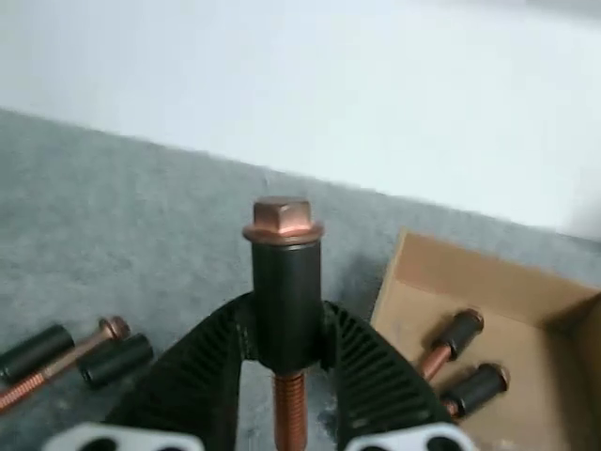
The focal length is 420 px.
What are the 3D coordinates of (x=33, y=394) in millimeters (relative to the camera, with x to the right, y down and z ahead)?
(-141, 85, 215)

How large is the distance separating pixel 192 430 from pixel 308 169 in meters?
0.407

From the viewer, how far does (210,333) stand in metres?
0.105

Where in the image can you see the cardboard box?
(440, 282)

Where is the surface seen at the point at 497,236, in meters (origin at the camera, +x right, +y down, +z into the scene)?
(0.188, 0.010, 0.429)

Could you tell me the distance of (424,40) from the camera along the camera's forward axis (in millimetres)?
385

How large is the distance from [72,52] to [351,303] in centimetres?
39.7

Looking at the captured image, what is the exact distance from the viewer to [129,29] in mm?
427

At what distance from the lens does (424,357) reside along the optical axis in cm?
27.6

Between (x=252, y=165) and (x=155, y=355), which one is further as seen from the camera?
(x=252, y=165)

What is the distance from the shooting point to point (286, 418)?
12.1 cm

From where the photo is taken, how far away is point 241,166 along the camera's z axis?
1.544ft

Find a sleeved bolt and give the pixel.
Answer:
(285, 282)

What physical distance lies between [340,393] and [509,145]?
1.307 ft

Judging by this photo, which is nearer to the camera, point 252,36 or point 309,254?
point 309,254

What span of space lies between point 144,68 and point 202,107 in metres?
0.070

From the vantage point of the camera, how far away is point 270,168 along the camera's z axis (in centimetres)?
47.7

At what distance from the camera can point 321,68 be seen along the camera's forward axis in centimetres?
41.3

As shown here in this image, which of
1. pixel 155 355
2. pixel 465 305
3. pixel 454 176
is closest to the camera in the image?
pixel 155 355
